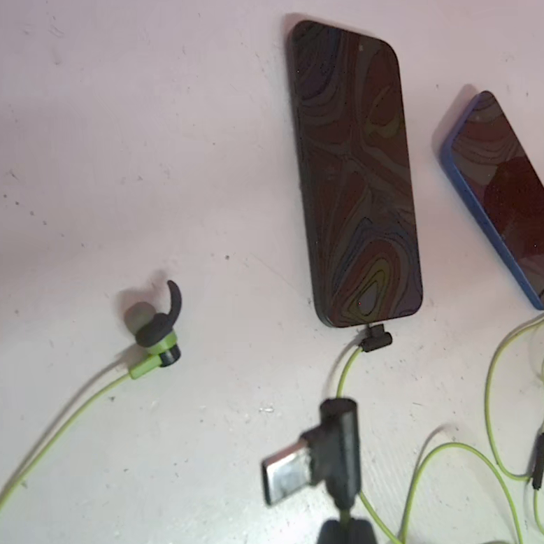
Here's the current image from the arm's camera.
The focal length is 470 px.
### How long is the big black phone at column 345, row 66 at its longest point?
It's 15 centimeters long.

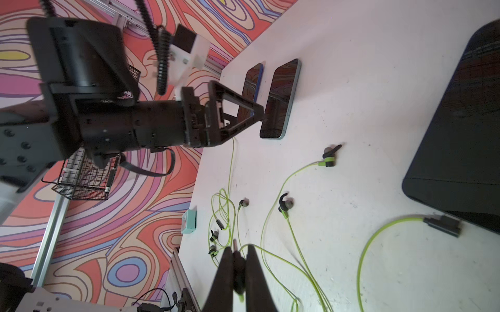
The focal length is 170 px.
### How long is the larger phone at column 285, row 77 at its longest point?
It's 15 centimeters long.

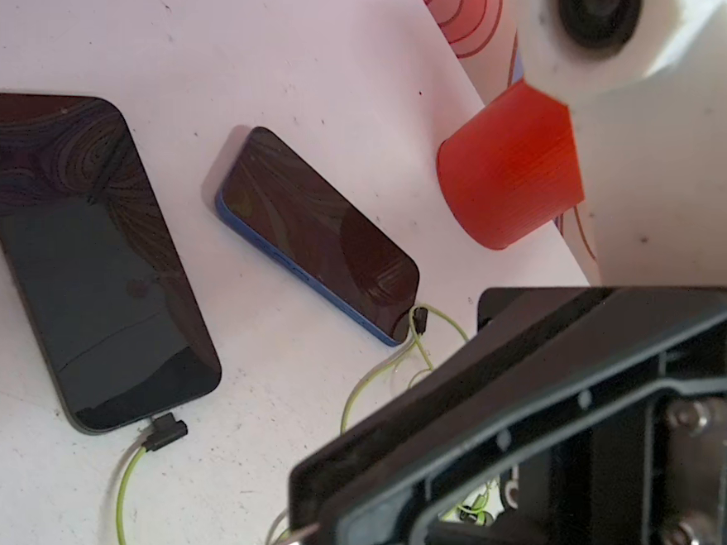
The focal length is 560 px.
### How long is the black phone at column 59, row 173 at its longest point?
It's 15 centimeters long.

